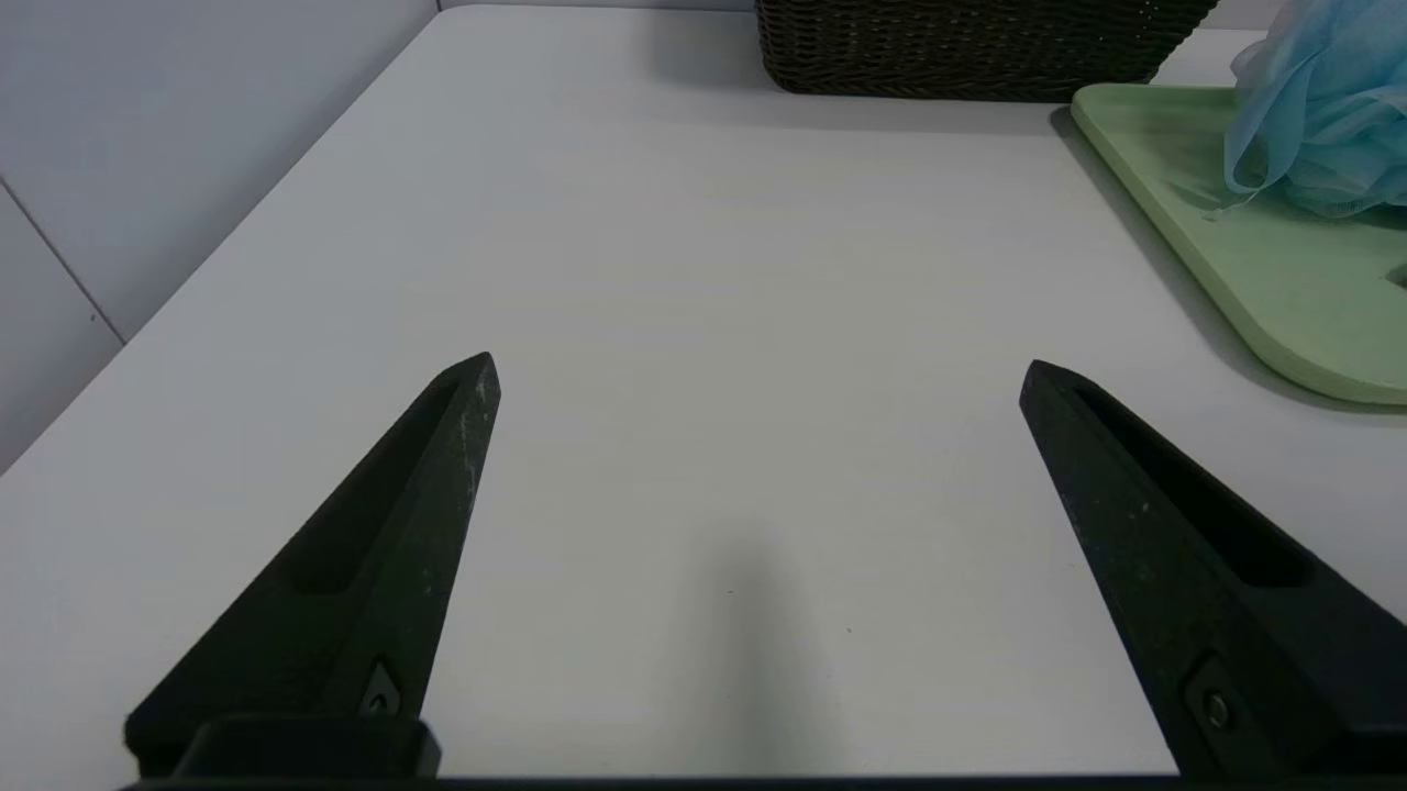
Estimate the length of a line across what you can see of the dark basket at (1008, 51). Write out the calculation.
Actual size ≈ 23.9 cm
Edges: (763, 51), (1171, 51)
Size in pixels = 1171 - 763 = 408 px
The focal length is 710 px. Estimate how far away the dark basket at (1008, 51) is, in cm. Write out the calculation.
Distance = focal length * actual size / size in pixels = 710 * 23.9 / 408 = 41.6 cm
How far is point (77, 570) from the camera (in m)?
0.20
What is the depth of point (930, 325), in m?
0.28
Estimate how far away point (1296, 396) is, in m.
0.26
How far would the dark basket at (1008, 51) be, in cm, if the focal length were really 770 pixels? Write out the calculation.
Distance = focal length * actual size / size in pixels = 770 * 23.9 / 408 = 45.1 cm
